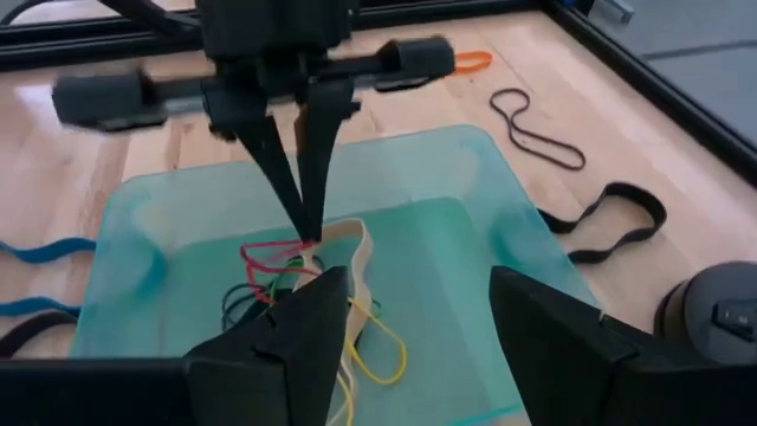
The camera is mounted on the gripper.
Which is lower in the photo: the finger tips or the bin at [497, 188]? The finger tips.
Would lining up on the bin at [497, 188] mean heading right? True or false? True.
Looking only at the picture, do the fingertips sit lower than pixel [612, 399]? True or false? False.
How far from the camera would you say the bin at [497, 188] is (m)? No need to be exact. 0.27 m.
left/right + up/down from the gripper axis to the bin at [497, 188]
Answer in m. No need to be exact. Right: 0.07 m, down: 0.02 m.
